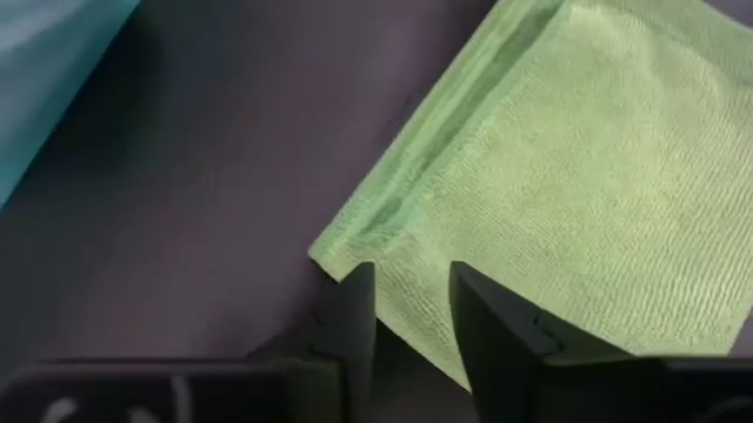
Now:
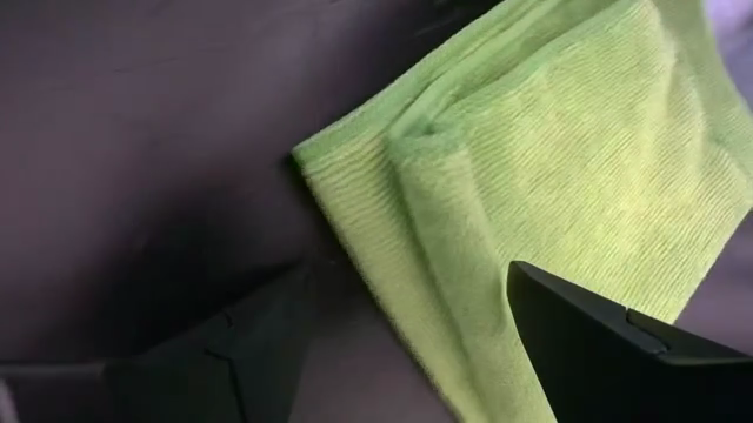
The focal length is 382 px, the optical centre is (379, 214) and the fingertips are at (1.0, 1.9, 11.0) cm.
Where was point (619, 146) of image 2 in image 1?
[611, 138]
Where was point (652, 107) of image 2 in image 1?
[637, 89]
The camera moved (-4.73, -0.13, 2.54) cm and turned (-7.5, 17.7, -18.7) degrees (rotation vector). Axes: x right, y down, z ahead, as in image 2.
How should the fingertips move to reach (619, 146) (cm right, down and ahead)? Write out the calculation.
Same point in image 1: (611, 138)
Lens distortion: small
Corrected for the turn = (611, 138) rotated by (7.5, -17.7, 18.7) degrees = (494, 152)
Disparity in x = 494 − 619 = -125 px
Pixels from centre = 494 − 379 = 115 px
Depth = (focal length × move right − pixels from centre × move ahead) / disparity = (382 × (-4.73) − 115 × 2.54) / (-125) = (-1806.86 − 292.1) / (-125) = -2098.96 / (-125) = 16.8 cm
Right of the camera ≈ 10.7 cm
Down from the camera ≈ -3.1 cm
From the fingertips = (right, down, depth) − fingertips = (10.7, -3.1, 16.8) − (1.0, 1.9, 11.0) = (9.7, -5.0, 5.8) cm
Is that point where the fingertips would close? no
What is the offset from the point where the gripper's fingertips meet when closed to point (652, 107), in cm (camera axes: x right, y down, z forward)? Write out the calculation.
Same point in image 1: (637, 89)
Lens distortion: small
Corrected for the turn = (637, 89) rotated by (7.5, -17.7, 18.7) degrees = (527, 118)
Disparity in x = 527 − 652 = -125 px
Pixels from centre = 527 − 379 = 148 px
Depth = (focal length × move right − pixels from centre × move ahead) / disparity = (382 × (-4.73) − 148 × 2.54) / (-125) = (-1806.86 − 375.92) / (-125) = -2182.78 / (-125) = 17.5 cm
Right of the camera ≈ 12.7 cm
Down from the camera ≈ -5.0 cm
From the fingertips = (right, down, depth) − fingertips = (12.7, -5.0, 17.5) − (1.0, 1.9, 11.0) = (11.7, -6.9, 6.5) cm
Is that point where the fingertips would close? no
